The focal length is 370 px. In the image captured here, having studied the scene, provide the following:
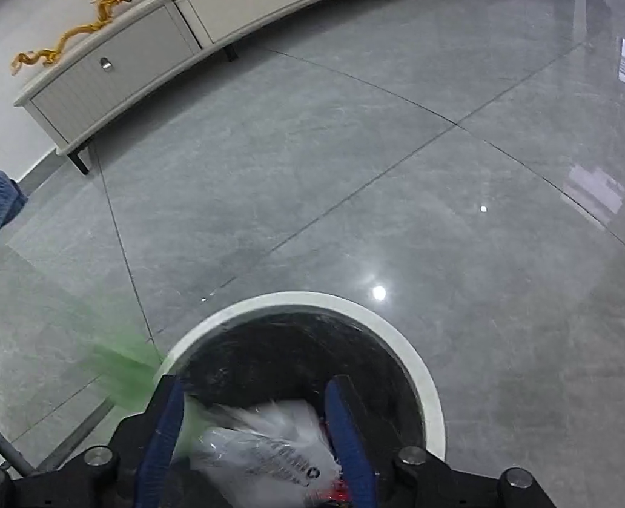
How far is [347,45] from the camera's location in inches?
45.75

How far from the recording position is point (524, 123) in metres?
0.739

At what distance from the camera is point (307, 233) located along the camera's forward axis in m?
0.708

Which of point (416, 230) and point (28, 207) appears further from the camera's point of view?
point (28, 207)

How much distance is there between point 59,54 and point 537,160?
1481mm

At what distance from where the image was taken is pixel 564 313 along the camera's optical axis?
1.597ft

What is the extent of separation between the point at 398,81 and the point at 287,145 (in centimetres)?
37.8

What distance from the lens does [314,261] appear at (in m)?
0.665

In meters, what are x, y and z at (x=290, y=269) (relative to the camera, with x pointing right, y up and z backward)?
(-0.040, -0.028, -0.669)

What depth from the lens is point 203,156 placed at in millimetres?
972

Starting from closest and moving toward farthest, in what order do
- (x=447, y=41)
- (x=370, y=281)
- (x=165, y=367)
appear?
(x=165, y=367) < (x=370, y=281) < (x=447, y=41)

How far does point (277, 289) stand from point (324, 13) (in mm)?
1397

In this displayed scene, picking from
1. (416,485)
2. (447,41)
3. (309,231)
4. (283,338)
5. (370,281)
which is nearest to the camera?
(416,485)

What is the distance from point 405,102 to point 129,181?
2.695 feet

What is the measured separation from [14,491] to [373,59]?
1.236m

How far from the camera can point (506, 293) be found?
534mm

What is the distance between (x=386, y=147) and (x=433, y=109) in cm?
18.5

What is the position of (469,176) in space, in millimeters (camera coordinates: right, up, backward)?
(315, 158, -689)

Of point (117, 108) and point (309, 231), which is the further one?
point (117, 108)

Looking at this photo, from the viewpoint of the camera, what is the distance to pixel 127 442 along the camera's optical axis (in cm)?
7.8

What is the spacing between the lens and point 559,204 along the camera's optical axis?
0.596 meters

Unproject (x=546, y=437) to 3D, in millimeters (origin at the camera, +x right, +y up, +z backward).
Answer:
(337, -236, -394)

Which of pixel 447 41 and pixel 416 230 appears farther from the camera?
pixel 447 41
